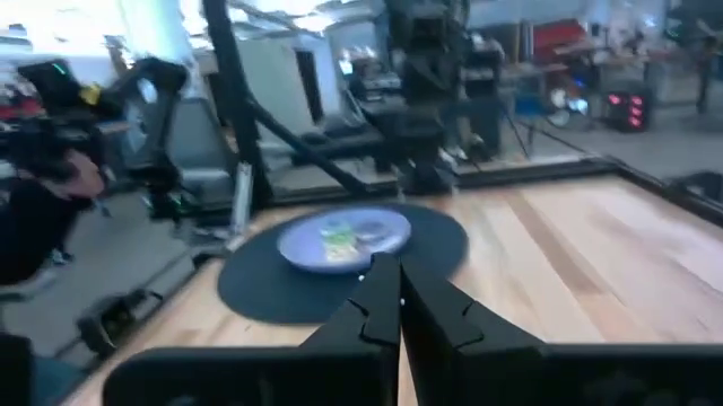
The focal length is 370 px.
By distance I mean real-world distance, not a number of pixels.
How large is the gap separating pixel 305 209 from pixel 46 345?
1.501 feet

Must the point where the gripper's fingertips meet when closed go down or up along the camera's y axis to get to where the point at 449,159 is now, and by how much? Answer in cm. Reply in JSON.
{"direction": "up", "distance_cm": 11.3}

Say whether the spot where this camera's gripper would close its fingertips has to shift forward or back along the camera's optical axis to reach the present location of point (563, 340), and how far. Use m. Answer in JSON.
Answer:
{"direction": "forward", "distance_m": 0.218}

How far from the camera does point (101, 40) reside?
10.633 ft

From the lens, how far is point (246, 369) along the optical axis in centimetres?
3.5

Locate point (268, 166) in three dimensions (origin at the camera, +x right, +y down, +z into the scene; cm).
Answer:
(-20.8, -8.6, 81.0)

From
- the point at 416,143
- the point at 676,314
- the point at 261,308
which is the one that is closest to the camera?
the point at 676,314

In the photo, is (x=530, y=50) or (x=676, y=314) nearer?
(x=676, y=314)

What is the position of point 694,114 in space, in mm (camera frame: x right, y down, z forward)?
(3456, -947, 3785)

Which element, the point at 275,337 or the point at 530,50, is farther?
the point at 530,50

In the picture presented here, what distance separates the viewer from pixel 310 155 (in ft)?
2.499

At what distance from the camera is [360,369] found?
1.39 inches

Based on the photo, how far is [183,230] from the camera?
0.748 m

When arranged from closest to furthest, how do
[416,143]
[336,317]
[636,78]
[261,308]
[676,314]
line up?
[336,317], [676,314], [261,308], [416,143], [636,78]

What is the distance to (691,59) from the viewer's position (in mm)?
3653

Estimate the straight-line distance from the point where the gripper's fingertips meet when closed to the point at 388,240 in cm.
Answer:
43.3

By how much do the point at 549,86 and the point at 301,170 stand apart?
4.003 m

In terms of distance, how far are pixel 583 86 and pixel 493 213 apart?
4.154m

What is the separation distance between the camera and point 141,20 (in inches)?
129.96

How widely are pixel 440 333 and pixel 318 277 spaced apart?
437 mm

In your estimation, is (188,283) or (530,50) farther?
(530,50)

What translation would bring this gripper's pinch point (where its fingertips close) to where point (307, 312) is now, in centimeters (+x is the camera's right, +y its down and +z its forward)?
(-7.3, 10.5, 31.0)

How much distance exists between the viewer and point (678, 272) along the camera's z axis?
15.48 inches

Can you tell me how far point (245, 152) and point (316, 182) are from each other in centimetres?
17.6

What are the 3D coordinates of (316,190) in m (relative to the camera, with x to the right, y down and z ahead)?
(-0.102, -0.034, 0.825)

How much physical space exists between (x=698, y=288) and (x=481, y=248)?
225 millimetres

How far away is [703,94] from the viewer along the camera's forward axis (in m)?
3.715
